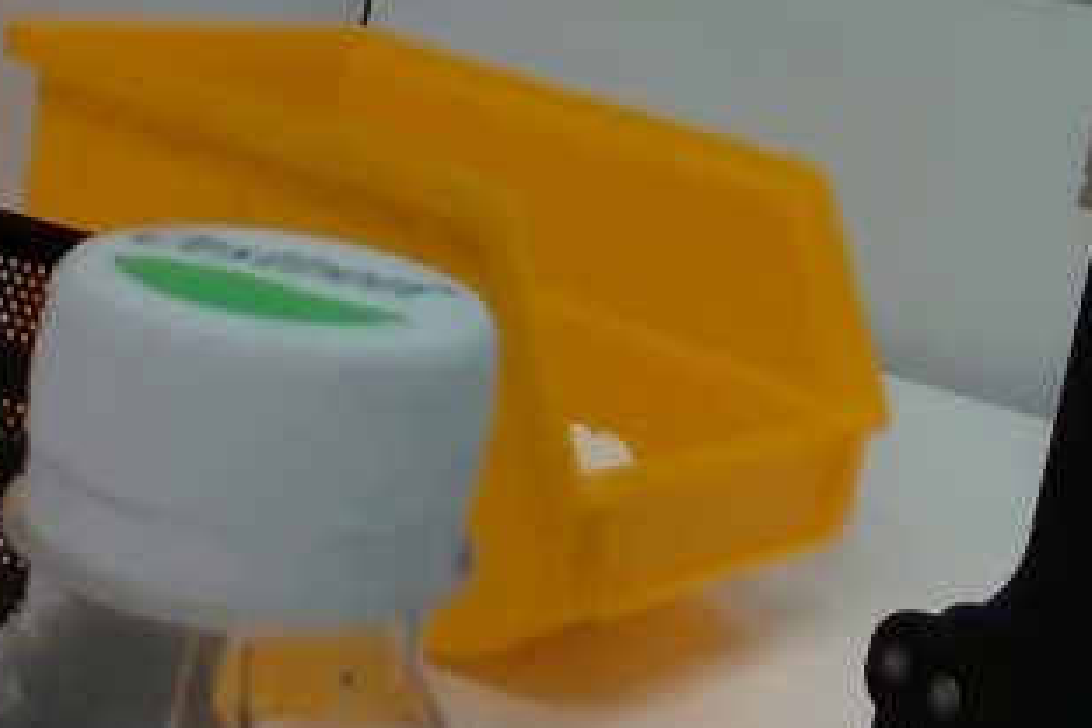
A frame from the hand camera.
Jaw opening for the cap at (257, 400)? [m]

0.028 metres

